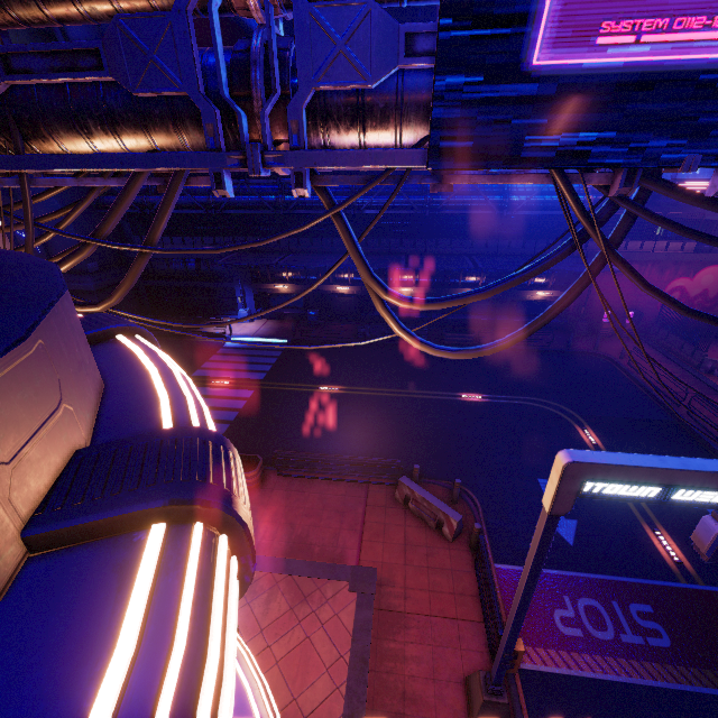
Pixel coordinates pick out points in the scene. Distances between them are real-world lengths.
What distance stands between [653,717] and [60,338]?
13.0 meters

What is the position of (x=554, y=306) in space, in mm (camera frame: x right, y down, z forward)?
(3193, -851, 5855)

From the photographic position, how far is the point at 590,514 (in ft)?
42.2

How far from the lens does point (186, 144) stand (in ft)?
16.9

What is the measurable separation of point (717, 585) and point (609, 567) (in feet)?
9.47

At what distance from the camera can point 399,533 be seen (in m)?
12.0

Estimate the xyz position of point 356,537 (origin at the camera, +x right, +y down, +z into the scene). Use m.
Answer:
(-0.09, 5.92, 11.88)

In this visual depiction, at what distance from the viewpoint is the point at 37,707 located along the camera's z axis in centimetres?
93

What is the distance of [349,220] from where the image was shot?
26.2 meters

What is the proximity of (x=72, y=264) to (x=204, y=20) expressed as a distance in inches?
1169

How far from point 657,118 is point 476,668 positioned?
11.2 meters

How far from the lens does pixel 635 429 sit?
677 inches

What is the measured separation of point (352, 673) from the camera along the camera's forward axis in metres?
8.60

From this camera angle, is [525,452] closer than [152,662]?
No

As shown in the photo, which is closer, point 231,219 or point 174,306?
point 231,219

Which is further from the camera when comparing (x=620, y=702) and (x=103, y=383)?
(x=620, y=702)

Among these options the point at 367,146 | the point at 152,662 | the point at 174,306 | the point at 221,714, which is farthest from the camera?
the point at 174,306

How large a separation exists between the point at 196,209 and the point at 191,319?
26.8ft

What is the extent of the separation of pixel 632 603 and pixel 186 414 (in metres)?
13.6

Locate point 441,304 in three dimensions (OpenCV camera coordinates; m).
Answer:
(1.34, -0.88, 5.81)

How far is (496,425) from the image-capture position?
17500 millimetres

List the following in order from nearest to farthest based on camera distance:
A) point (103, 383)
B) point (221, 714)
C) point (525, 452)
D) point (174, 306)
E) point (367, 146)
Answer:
1. point (221, 714)
2. point (103, 383)
3. point (367, 146)
4. point (525, 452)
5. point (174, 306)

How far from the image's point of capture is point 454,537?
11.7 m
